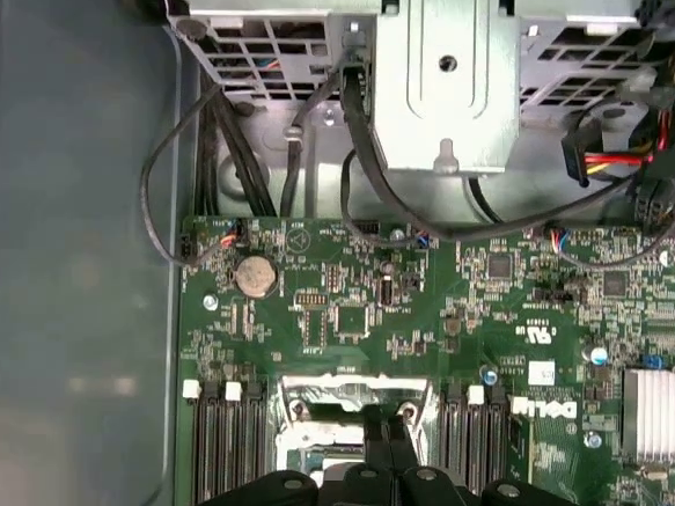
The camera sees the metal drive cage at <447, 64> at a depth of 15.8cm.
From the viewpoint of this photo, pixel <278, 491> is 10.0cm away.
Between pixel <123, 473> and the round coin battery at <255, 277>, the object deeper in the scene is the round coin battery at <255, 277>.
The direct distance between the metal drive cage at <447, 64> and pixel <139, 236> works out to 14.3cm.
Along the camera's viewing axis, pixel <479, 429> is 22.9cm out.
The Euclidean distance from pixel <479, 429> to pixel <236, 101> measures 21.3cm.
